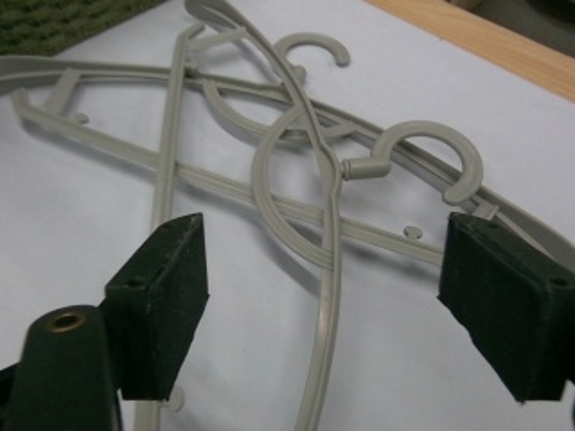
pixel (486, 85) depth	306 millimeters
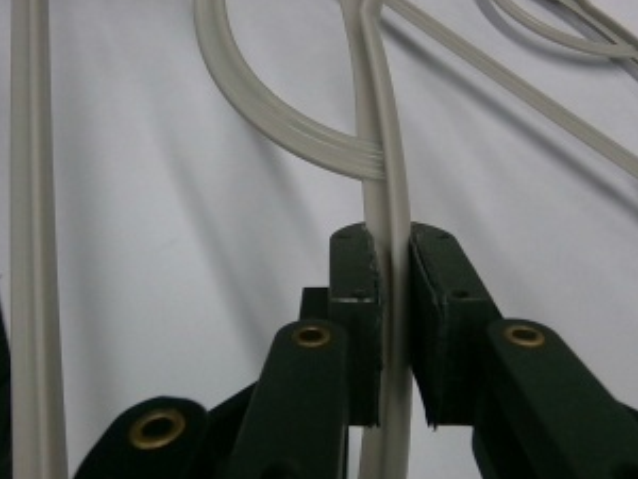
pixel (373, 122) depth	101 millimeters
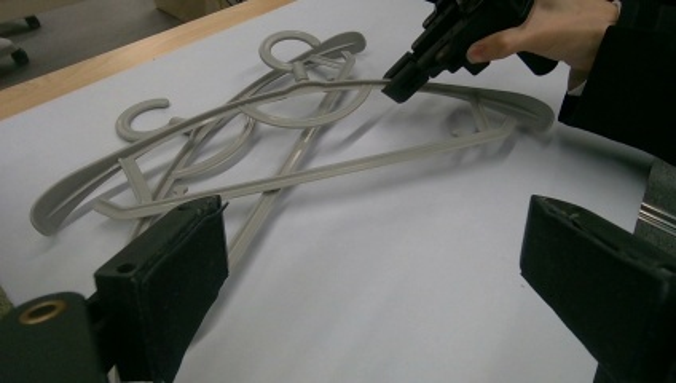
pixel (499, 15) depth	251 millimeters
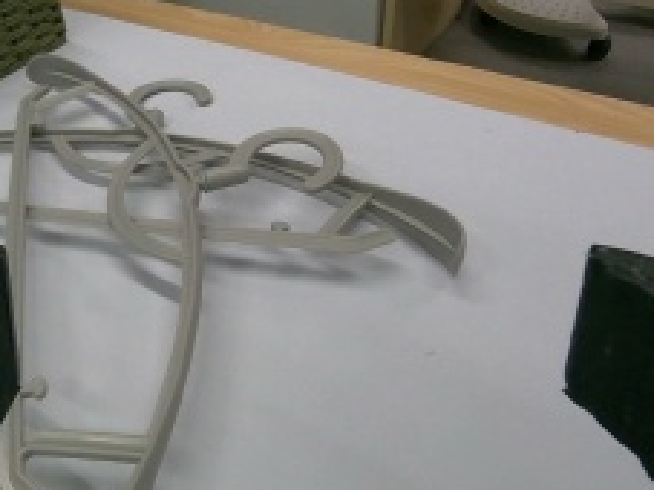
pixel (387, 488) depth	242 millimeters
